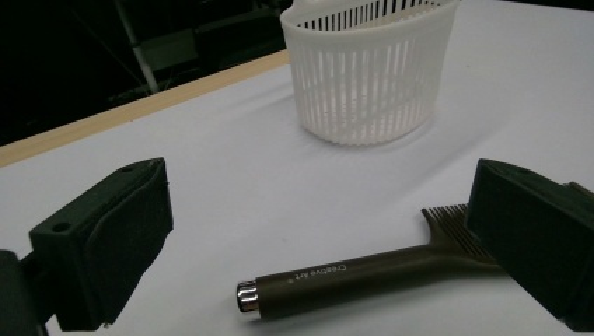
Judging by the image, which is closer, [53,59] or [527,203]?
[527,203]

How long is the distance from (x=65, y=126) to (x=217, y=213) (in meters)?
0.294

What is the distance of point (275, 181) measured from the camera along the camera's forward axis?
0.742ft

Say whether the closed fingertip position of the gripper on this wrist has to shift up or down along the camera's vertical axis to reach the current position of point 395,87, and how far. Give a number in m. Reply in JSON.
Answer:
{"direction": "up", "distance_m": 0.058}

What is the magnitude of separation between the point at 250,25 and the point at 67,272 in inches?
55.53

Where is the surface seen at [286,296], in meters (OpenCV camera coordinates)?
(-0.005, 0.060, 0.142)

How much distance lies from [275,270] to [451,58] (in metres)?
0.334

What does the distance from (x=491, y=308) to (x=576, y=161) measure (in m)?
0.144

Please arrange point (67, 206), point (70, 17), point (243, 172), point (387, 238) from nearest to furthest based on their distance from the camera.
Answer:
point (67, 206), point (387, 238), point (243, 172), point (70, 17)

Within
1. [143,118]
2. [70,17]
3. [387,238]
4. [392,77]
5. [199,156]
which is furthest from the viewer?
[70,17]

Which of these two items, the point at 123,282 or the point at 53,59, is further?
the point at 53,59

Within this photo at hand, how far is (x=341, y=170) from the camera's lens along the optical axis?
229mm

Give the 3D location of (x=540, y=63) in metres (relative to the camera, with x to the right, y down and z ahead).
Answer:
(0.266, -0.115, 0.330)

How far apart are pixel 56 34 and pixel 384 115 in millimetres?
1508

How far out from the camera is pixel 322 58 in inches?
7.87

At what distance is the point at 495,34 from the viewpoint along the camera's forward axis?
404 mm

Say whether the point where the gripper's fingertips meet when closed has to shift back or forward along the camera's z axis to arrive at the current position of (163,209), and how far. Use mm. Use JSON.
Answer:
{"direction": "back", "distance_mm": 23}

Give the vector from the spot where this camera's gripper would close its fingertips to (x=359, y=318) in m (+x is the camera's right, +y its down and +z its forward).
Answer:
(0.020, 0.071, 0.035)

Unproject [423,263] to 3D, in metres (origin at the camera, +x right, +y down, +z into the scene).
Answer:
(0.063, 0.048, 0.152)

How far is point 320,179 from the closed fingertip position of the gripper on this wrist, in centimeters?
11.2

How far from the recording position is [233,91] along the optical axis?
0.348 meters

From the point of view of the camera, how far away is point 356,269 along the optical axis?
149 mm

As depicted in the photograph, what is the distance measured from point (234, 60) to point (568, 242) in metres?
1.101

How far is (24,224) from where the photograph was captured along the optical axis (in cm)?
21.7

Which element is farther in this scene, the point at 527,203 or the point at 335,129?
the point at 335,129

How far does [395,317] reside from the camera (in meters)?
0.145

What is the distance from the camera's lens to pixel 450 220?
0.176 m
